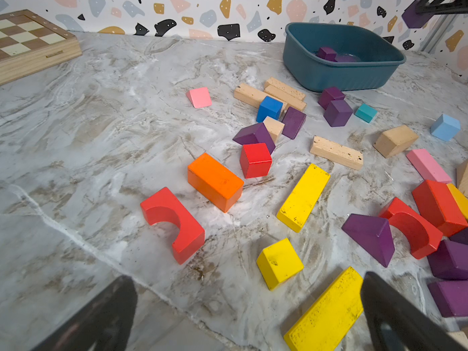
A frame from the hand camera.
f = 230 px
- Is it wrong to say that the natural-wood block seen at [396, 138] sits right of the yellow bar seen at [296, 210] from the camera's point of view?
- no
- Numbering them 1 and 2 from the right in this photo, which gets number 1, the yellow cube seen at [280, 264] or the natural-wood block seen at [396, 138]?
- the natural-wood block
- In a NumPy image array indexed as img[row, col] with row 0 at the top, is the row index of the yellow bar seen at [296, 210] smaller than that of the natural-wood block seen at [396, 138]?
- no
